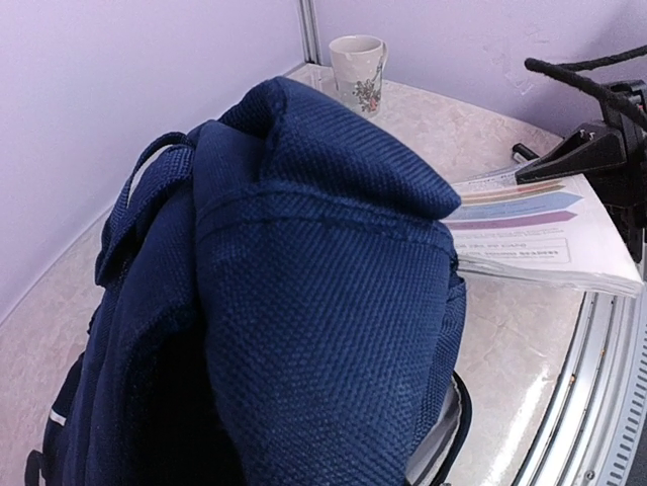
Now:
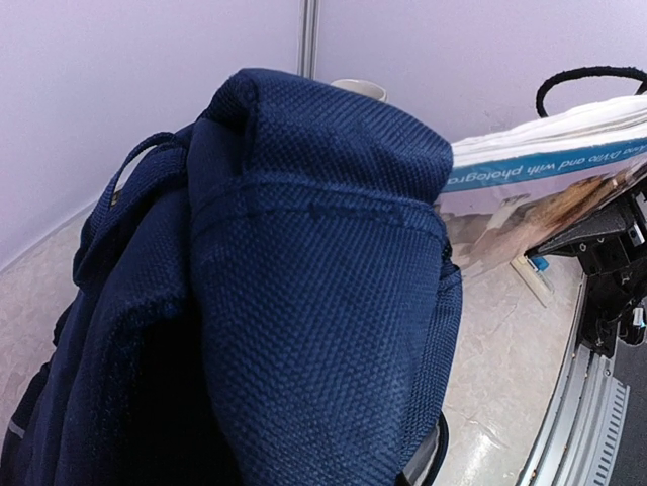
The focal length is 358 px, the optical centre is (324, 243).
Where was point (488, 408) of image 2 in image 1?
[519, 315]
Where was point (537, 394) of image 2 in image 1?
[567, 300]
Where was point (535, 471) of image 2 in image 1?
[574, 375]
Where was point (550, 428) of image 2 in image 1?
[584, 333]
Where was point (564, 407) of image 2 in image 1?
[596, 312]
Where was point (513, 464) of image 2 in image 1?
[550, 369]
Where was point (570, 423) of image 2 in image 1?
[605, 327]
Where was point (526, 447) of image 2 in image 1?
[561, 351]
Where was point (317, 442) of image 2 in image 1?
on the gripper
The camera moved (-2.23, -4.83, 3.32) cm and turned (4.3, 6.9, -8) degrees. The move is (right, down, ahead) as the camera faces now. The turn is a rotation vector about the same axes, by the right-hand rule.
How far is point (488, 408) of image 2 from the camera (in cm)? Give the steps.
Match in image 1: (519, 315)
Lens distortion: too large to triangulate
Depth by eye ≈ 34.6 cm
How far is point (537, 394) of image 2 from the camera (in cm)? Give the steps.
Match in image 1: (567, 300)
Lens distortion: too large to triangulate
Depth by eye ≈ 35.6 cm
